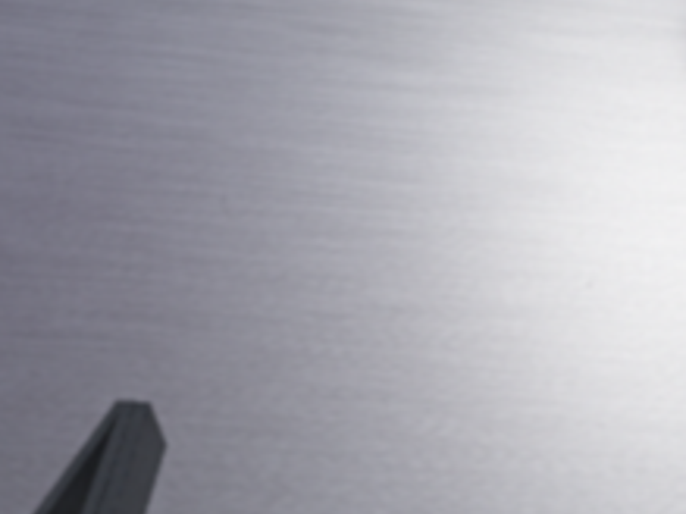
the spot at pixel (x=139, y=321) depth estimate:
0.257 meters
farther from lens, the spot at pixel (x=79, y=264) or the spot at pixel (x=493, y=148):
the spot at pixel (x=79, y=264)
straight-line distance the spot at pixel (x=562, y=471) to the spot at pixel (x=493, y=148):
0.124 meters
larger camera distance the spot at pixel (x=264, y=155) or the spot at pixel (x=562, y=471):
the spot at pixel (x=562, y=471)
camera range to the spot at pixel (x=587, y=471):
0.283 meters
